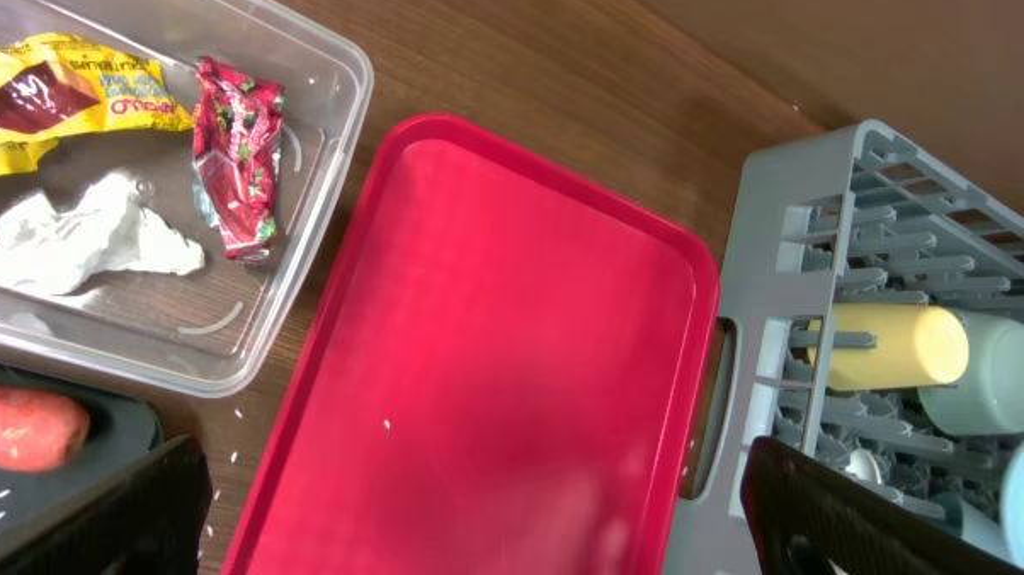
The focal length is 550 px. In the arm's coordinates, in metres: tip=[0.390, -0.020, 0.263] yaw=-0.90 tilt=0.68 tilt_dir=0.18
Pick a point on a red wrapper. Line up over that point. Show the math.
Red wrapper: at (238, 109)
Going straight down, the gripper lands at: (319, 376)
Offset right in the image ≈ -0.057 m
Offset up in the image ≈ 0.158 m
Image right, in the arm's axes = (cos(yaw), sin(yaw)) = (cos(-0.90), sin(-0.90)) = (0.622, -0.783)
Image up, in the arm's axes = (-sin(yaw), cos(yaw)) = (0.783, 0.622)
Move = offset right × image right + offset up × image up = -0.057 × (0.622, -0.783) + 0.158 × (0.783, 0.622) = (0.088, 0.143) m
New position = tip + move = (0.390, -0.020) + (0.088, 0.143) = (0.478, 0.123) m
Distance to move = √(0.088² + 0.143²) = 0.168 m
Lined up before moving (within 0.02 m)? 0.168 ≥ 0.02, so no
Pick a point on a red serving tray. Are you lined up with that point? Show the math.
Red serving tray: at (473, 456)
Going straight down, the gripper lands at: (319, 376)
Offset right in the image ≈ 0.105 m
Offset up in the image ≈ -0.055 m
Image right, in the arm's axes = (cos(yaw), sin(yaw)) = (cos(-0.90), sin(-0.90)) = (0.622, -0.783)
Image up, in the arm's axes = (-sin(yaw), cos(yaw)) = (0.783, 0.622)
Move = offset right × image right + offset up × image up = 0.105 × (0.622, -0.783) + (-0.055) × (0.783, 0.622) = (0.022, -0.116) m
New position = tip + move = (0.390, -0.020) + (0.022, -0.116) = (0.412, -0.136) m
Distance to move = √(0.022² + (-0.116)²) = 0.118 m
Lined up (within 0.02 m)? 0.118 ≥ 0.02, so no
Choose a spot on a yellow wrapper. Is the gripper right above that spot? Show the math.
Yellow wrapper: at (46, 89)
Going straight down, the gripper lands at: (319, 376)
Offset right in the image ≈ -0.143 m
Offset up in the image ≈ 0.142 m
Image right, in the arm's axes = (cos(yaw), sin(yaw)) = (cos(-0.90), sin(-0.90)) = (0.622, -0.783)
Image up, in the arm's axes = (-sin(yaw), cos(yaw)) = (0.783, 0.622)
Move = offset right × image right + offset up × image up = -0.143 × (0.622, -0.783) + 0.142 × (0.783, 0.622) = (0.022, 0.200) m
New position = tip + move = (0.390, -0.020) + (0.022, 0.200) = (0.412, 0.180) m
Distance to move = √(0.022² + 0.200²) = 0.201 m
Lined up (within 0.02 m)? 0.201 ≥ 0.02, so no
